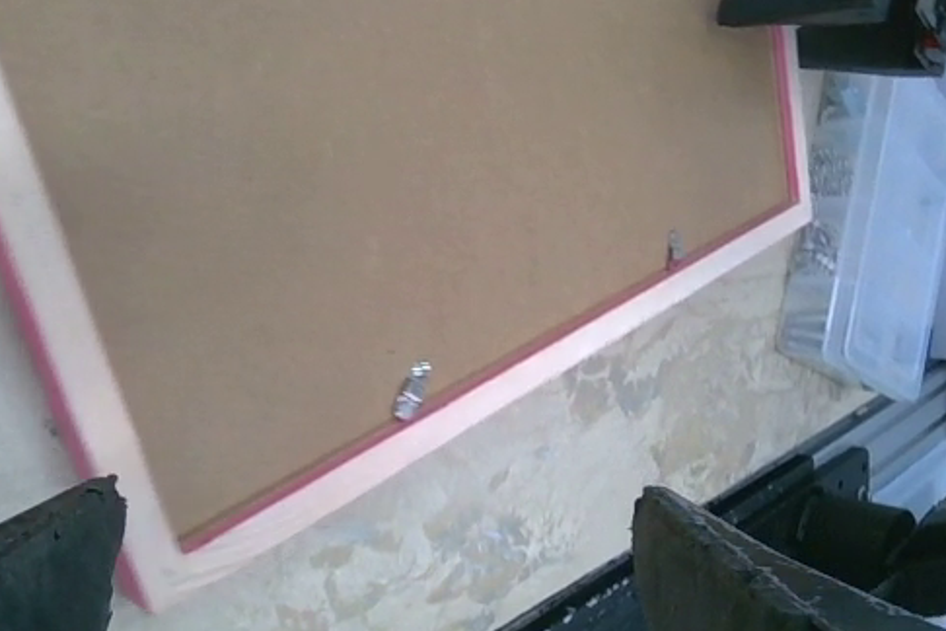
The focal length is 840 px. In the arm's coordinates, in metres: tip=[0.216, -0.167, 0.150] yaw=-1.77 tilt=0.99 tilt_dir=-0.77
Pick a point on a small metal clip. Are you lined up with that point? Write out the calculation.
Small metal clip: pixel (413, 388)
Where the gripper would land, going straight down: (130, 427)
Offset right in the picture ≈ 0.109 m
Offset up in the picture ≈ 0.006 m
Picture right, in the arm's axes = (cos(yaw), sin(yaw)) = (cos(-1.77), sin(-1.77)) = (-0.198, -0.980)
Picture up, in the arm's axes = (-sin(yaw), cos(yaw)) = (0.980, -0.198)
Move = offset right × picture right + offset up × picture up = 0.109 × (-0.198, -0.980) + 0.006 × (0.980, -0.198) = (-0.016, -0.108) m
Goal = tip + move = (0.216, -0.167) + (-0.016, -0.108) = (0.200, -0.275) m
Distance to move = √((-0.016)² + (-0.108)²) = 0.109 m
Lined up (within 0.02 m)? 0.109 ≥ 0.02, so no
